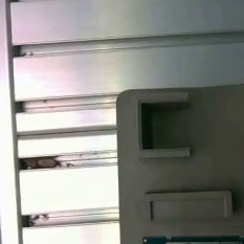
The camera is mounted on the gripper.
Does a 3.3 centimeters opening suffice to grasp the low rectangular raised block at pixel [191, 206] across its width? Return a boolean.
true
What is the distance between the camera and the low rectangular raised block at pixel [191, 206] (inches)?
Roughly 11 inches from the viewpoint.
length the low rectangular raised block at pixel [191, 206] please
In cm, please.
around 5 centimeters
